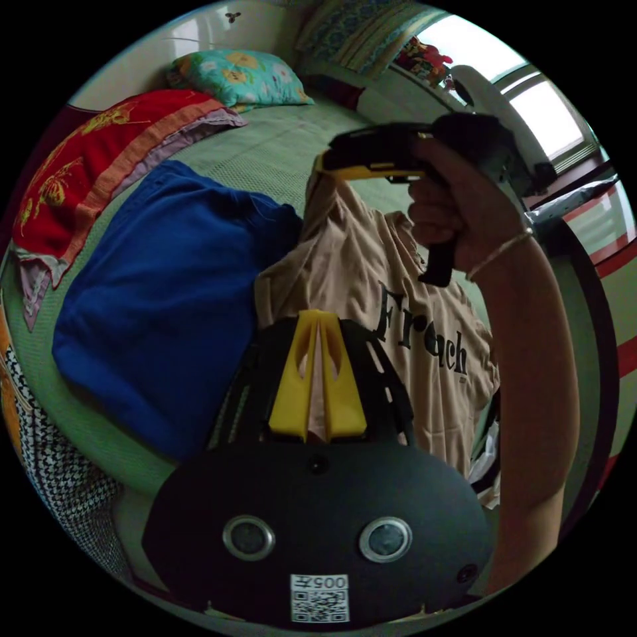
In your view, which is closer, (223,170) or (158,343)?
(158,343)

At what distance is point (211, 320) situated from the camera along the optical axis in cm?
18.8

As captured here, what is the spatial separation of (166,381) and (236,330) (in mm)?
105

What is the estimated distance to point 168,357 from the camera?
16.2 centimetres

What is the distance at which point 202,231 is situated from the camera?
0.649 feet

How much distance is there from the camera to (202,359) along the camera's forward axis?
0.587 feet

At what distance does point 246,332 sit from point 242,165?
380 mm

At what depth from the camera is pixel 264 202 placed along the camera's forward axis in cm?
23.8

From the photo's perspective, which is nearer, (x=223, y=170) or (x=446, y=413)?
(x=223, y=170)

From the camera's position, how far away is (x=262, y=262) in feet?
0.759

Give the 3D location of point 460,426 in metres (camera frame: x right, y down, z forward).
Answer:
(0.374, 0.283, 0.375)

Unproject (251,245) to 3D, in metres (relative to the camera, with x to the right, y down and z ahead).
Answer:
(-0.098, -0.105, 0.231)

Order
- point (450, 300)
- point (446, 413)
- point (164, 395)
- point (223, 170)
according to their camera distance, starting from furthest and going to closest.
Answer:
point (450, 300)
point (446, 413)
point (223, 170)
point (164, 395)

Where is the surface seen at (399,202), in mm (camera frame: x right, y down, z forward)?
(247, -388, 500)

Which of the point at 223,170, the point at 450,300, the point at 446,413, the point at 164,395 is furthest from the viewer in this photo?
the point at 450,300

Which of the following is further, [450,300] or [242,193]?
[450,300]

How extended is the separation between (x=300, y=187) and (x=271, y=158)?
0.132m

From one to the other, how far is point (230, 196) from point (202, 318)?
175 millimetres

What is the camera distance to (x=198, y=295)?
0.184 m

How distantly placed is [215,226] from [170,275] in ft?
0.297

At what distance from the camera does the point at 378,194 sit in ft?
1.500

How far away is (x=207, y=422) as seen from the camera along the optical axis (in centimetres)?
17.1

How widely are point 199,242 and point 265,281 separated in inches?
4.15
